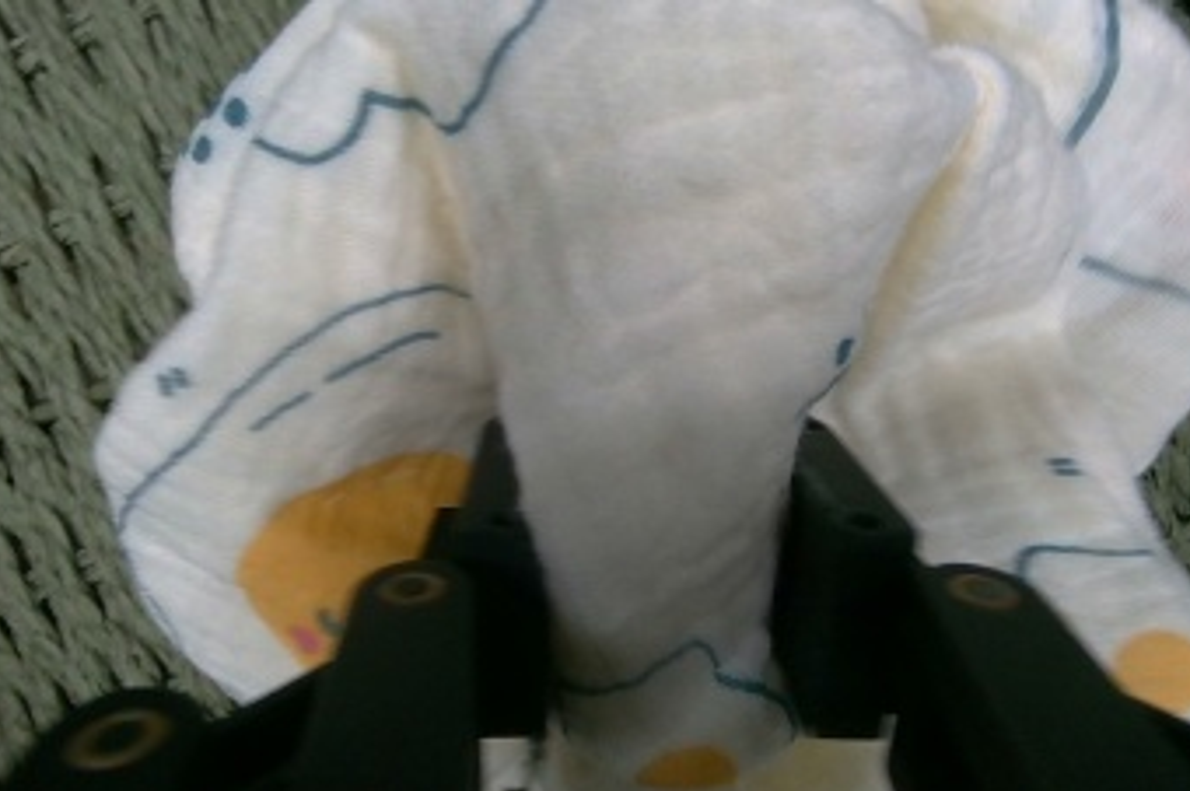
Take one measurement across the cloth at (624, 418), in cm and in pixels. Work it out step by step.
Actual span ~ 13.2 cm
Edges: (113, 418), (1177, 418)
Apparent span = 1177 - 113 = 1064 px
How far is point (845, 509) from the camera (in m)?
0.08
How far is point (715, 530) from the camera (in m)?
0.08
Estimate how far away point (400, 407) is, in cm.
9.3
